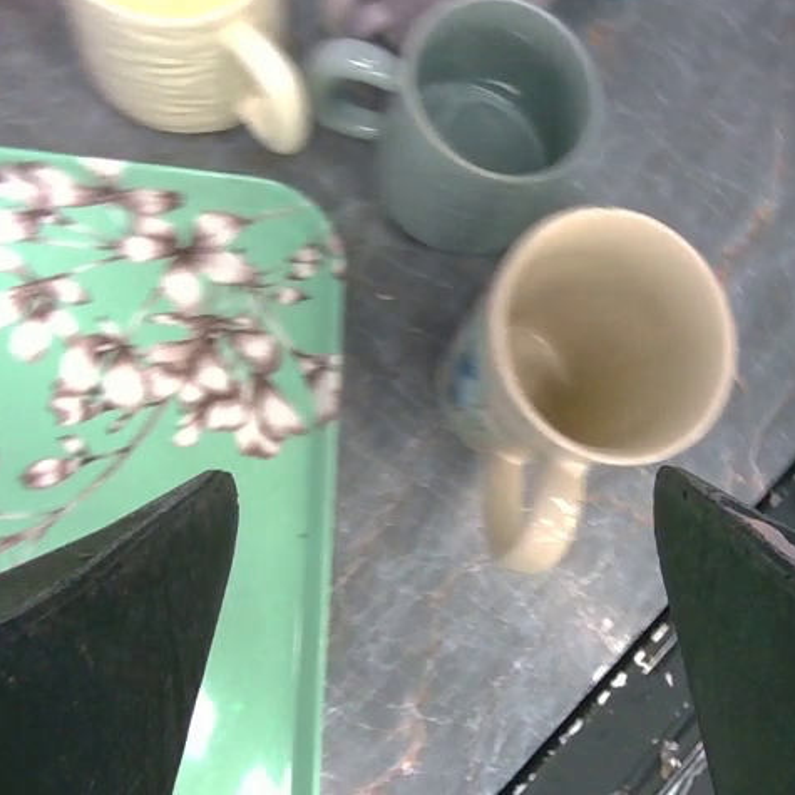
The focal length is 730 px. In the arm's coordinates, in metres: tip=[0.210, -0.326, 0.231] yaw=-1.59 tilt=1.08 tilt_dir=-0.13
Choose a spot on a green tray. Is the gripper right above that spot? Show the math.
Green tray: at (39, 325)
Where the gripper would land: (357, 512)
Error right in the image ≈ -0.151 m
Error up in the image ≈ 0.087 m
Image right, in the arm's axes = (cos(yaw), sin(yaw)) = (cos(-1.59), sin(-1.59)) = (-0.019, -1.000)
Image up, in the arm's axes = (-sin(yaw), cos(yaw)) = (1.000, -0.019)
Move = error right * image right + error up * image up = -0.151 * (-0.019, -1.000) + 0.087 * (1.000, -0.019) = (0.090, 0.149) m
Goal = tip + move = (0.210, -0.326) + (0.090, 0.149) = (0.300, -0.177) m
Length of the move = sqrt(0.090^2 + 0.149^2) = 0.174 m
Lined up (within 0.02 m)? 0.174 >= 0.02, so no
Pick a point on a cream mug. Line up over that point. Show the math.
Cream mug: at (191, 67)
Where the gripper would land: (357, 512)
Error right in the image ≈ -0.081 m
Error up in the image ≈ 0.192 m
Image right, in the arm's axes = (cos(yaw), sin(yaw)) = (cos(-1.59), sin(-1.59)) = (-0.019, -1.000)
Image up, in the arm's axes = (-sin(yaw), cos(yaw)) = (1.000, -0.019)
Move = error right * image right + error up * image up = -0.081 * (-0.019, -1.000) + 0.192 * (1.000, -0.019) = (0.194, 0.077) m
Goal = tip + move = (0.210, -0.326) + (0.194, 0.077) = (0.404, -0.249) m
Length of the move = sqrt(0.194^2 + 0.077^2) = 0.209 m
Lined up to begin with (within 0.02 m)? 0.209 >= 0.02, so no
